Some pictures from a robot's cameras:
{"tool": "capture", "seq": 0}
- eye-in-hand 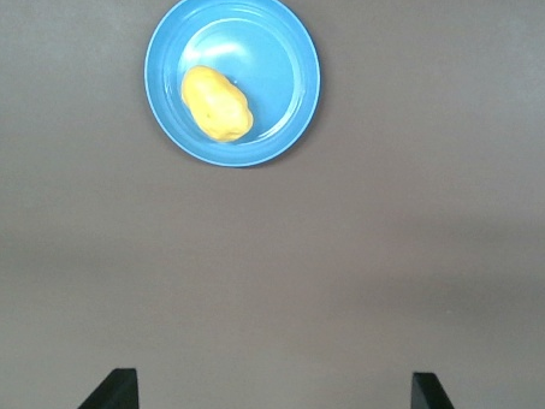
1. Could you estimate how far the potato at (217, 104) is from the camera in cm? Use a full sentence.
In camera coordinates, the potato at (217, 104) has a depth of 51.5 cm.
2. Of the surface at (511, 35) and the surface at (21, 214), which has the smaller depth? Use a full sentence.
Checking the surface at (511, 35) against the surface at (21, 214), the one with less depth is the surface at (511, 35).
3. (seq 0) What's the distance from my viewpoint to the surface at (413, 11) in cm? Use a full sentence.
The surface at (413, 11) is at a depth of 52.5 cm.
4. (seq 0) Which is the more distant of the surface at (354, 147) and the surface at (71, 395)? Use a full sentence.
Comparing the surface at (71, 395) and the surface at (354, 147), the more distant object is the surface at (71, 395).
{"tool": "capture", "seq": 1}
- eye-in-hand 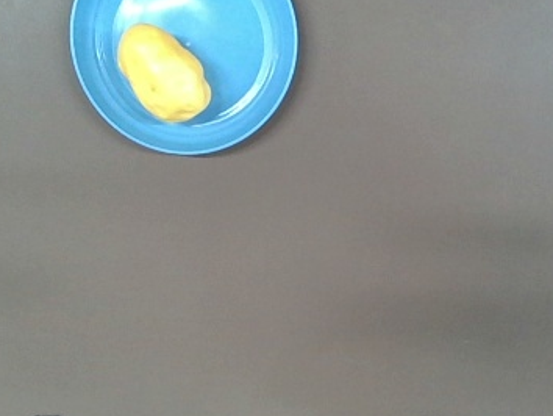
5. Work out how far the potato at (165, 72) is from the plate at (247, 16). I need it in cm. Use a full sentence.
A straight line from the potato at (165, 72) to the plate at (247, 16) would be 9.6 cm long.
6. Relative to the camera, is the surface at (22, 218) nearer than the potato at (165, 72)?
nope
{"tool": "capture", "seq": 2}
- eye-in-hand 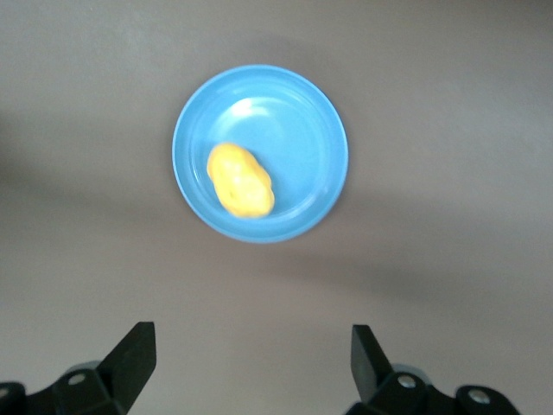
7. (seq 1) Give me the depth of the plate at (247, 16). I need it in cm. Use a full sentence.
The camera is separated from the plate at (247, 16) by 54.3 cm.
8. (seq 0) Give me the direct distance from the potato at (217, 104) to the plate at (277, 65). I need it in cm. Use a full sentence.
The actual distance between the potato at (217, 104) and the plate at (277, 65) is close to 9.0 cm.
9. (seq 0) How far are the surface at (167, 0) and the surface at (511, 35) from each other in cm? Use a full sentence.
The estimated distance from the surface at (511, 35) to the surface at (167, 0) is 40.1 cm.
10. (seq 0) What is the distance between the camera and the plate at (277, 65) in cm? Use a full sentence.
The estimated depth of the plate at (277, 65) from the camera is 54.6 cm.
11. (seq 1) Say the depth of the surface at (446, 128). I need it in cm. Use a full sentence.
The surface at (446, 128) appears at a camera distance of 56.8 cm.
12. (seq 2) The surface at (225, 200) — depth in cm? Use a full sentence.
The photo places the surface at (225, 200) at a depth of 36.8 cm.
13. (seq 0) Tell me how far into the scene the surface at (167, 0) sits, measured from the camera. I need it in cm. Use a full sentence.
The distance between the camera and the surface at (167, 0) comes out to 54.5 cm.
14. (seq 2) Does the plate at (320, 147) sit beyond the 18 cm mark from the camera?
yep
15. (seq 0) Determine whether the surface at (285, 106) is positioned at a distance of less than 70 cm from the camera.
yep
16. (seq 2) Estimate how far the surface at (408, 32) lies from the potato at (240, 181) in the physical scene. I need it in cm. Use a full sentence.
The vector from the potato at (240, 181) to the surface at (408, 32) has a length of 24.5 cm.
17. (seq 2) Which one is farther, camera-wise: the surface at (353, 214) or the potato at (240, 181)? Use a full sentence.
Of the surface at (353, 214) and the potato at (240, 181), the more distant from the viewpoint is the surface at (353, 214).
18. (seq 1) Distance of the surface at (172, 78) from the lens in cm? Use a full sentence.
The camera is separated from the surface at (172, 78) by 51.0 cm.
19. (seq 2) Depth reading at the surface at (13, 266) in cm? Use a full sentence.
The z-distance from the camera to the surface at (13, 266) is 44.0 cm.
